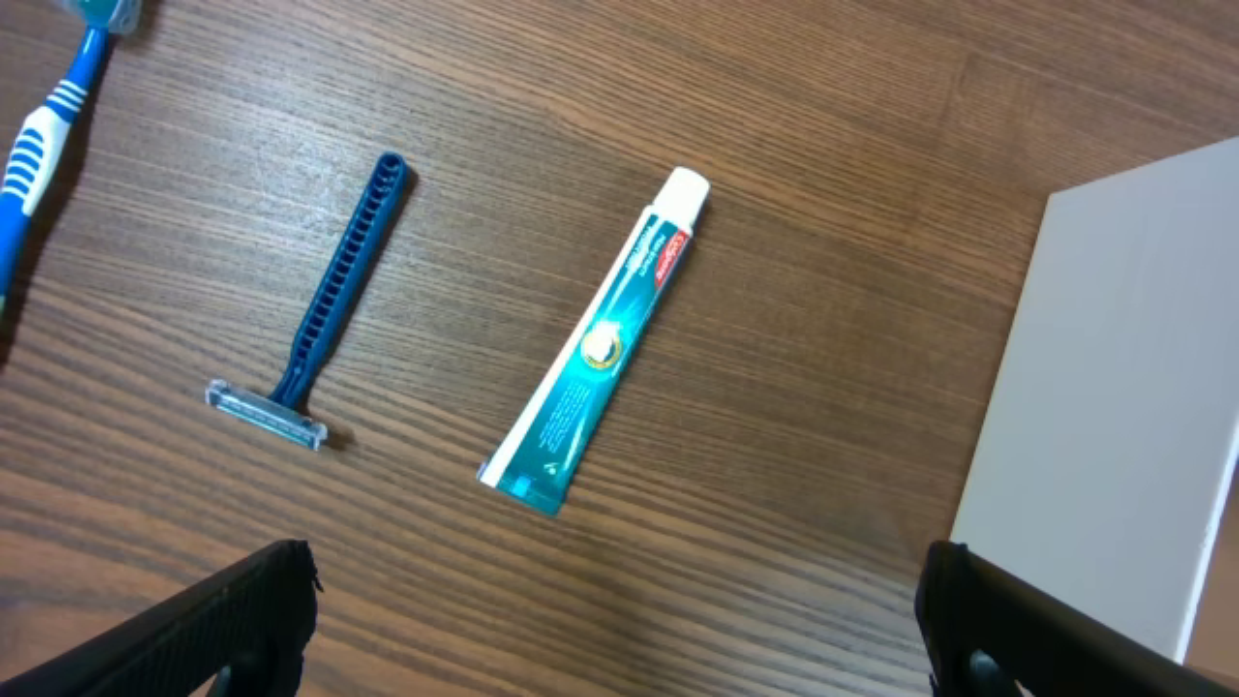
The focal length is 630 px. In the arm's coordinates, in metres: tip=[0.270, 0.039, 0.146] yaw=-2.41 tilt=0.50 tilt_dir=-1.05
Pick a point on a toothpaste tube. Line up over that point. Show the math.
Toothpaste tube: pixel (527, 471)
Spot straight below the gripper: (575, 447)
Gap right in the picture ~ -0.018 m
Gap up in the picture ~ -0.009 m
Picture right, in the arm's axes = (cos(yaw), sin(yaw)) = (cos(-2.41), sin(-2.41)) = (-0.744, -0.668)
Picture up, in the arm's axes = (-sin(yaw), cos(yaw)) = (0.668, -0.744)
Move = gap right * picture right + gap up * picture up = -0.018 * (-0.744, -0.668) + (-0.009) * (0.668, -0.744) = (0.007, 0.019) m
Target = tip + move = (0.270, 0.039) + (0.007, 0.019) = (0.277, 0.058) m
Distance to move = sqrt(0.007**2 + 0.019**2) = 0.02025 m
Already lined up (within 0.02 m)? 0.02025 >= 0.02, so no
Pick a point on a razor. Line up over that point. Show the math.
Razor: pixel (268, 413)
Spot straight below the gripper: (575, 447)
Gap right in the picture ~ -0.110 m
Gap up in the picture ~ 0.014 m
Picture right, in the arm's axes = (cos(yaw), sin(yaw)) = (cos(-2.41), sin(-2.41)) = (-0.744, -0.668)
Picture up, in the arm's axes = (-sin(yaw), cos(yaw)) = (0.668, -0.744)
Move = gap right * picture right + gap up * picture up = -0.110 * (-0.744, -0.668) + 0.014 * (0.668, -0.744) = (0.091, 0.063) m
Target = tip + move = (0.270, 0.039) + (0.091, 0.063) = (0.361, 0.102) m
Distance to move = sqrt(0.091**2 + 0.063**2) = 0.111 m
Already lined up (within 0.02 m)? 0.111 >= 0.02, so no
